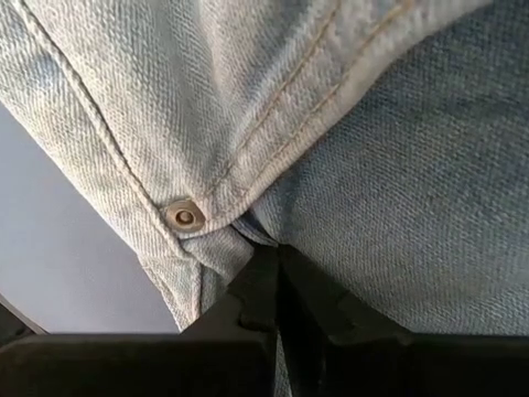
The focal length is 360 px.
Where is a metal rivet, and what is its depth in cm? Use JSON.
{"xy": [185, 216], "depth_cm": 10.1}
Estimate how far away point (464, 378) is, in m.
0.035
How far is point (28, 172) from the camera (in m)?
0.122
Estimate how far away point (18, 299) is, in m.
0.153
